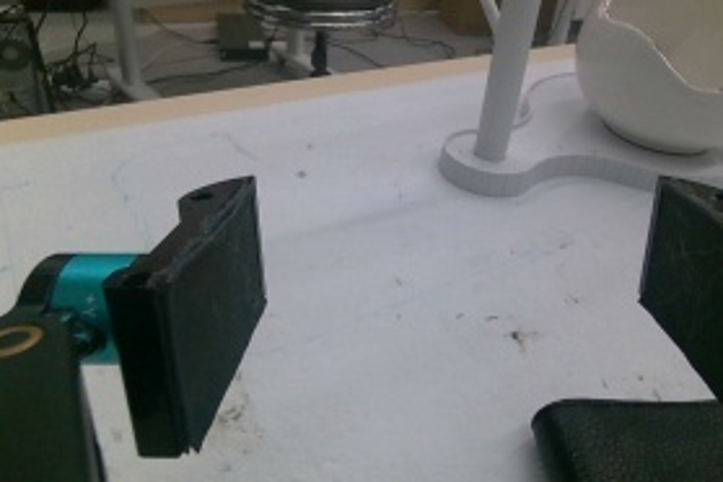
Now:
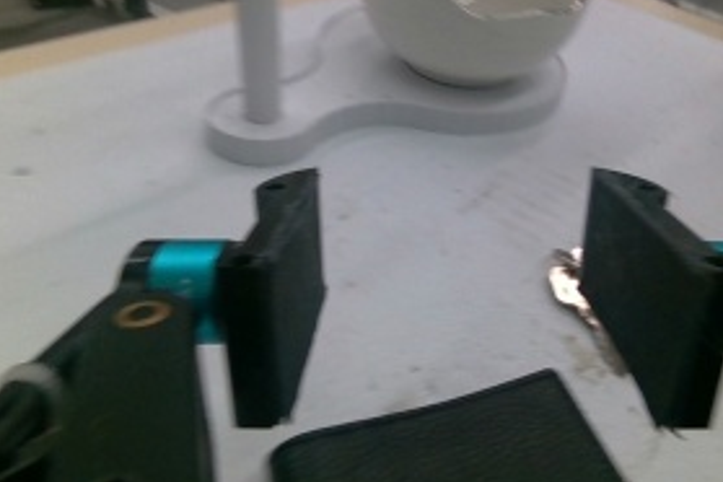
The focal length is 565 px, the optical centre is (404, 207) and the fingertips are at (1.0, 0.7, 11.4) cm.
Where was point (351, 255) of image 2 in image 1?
[573, 277]
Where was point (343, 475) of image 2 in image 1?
[605, 437]
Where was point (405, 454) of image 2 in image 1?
[655, 433]
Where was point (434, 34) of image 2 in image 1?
[647, 101]
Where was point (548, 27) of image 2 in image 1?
out of view
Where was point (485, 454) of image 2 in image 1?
out of view
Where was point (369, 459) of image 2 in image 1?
[625, 430]
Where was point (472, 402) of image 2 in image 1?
[708, 407]
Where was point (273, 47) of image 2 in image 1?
[514, 97]
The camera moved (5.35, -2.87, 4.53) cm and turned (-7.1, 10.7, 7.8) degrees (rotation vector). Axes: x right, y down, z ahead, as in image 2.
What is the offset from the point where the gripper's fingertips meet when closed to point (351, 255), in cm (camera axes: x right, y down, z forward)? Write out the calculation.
Match in image 1: (573, 277)
Lens distortion: small
With the camera's turn undone = (573, 277) rotated by (7.1, -10.7, -7.8) degrees = (465, 190)
Parallax in x = 465 - 351 = 114 px
Pixels from centre = 465 - 404 = 61 px
Depth = (focal length * move right - pixels from centre * move ahead) / parallax = (565 * 5.35 - 61 * 4.53) / 114 = (3022.75 - 276.33) / 114 = 2746.42 / 114 = 24.1 cm
Right of the camera = (x - centre x) * depth / focal length = (351 - 404) * 24.1 / 565 = -2.3 cm
Down from the camera = (y - centre y) * depth / focal length = (255 - 207) * 24.1 / 565 = 2.0 cm
Offset = (right, down, depth) - fingertips = (-2.3, 2.0, 24.1) - (1.0, 0.7, 11.4) = (-3.3, 1.3, 12.7) cm
Is that point where the fingertips would close? no
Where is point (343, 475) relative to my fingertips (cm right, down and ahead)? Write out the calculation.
Match in image 1: (605, 437)
Lens distortion: small
With the camera's turn undone = (605, 437) rotated by (7.1, -10.7, -7.8) degrees = (509, 330)
Parallax in x = 509 - 343 = 166 px
Pixels from centre = 509 - 404 = 105 px
Depth = (focal length * move right - pixels from centre * move ahead) / parallax = (565 * 5.35 - 105 * 4.53) / 166 = (3022.75 - 475.65) / 166 = 2547.1 / 166 = 15.3 cm
Right of the camera = (x - centre x) * depth / focal length = (343 - 404) * 15.3 / 565 = -1.7 cm
Down from the camera = (y - centre y) * depth / focal length = (475 - 207) * 15.3 / 565 = 7.3 cm
Offset = (right, down, depth) - fingertips = (-1.7, 7.3, 15.3) - (1.0, 0.7, 11.4) = (-2.7, 6.6, 3.9) cm
Is that point where the fingertips would close? no
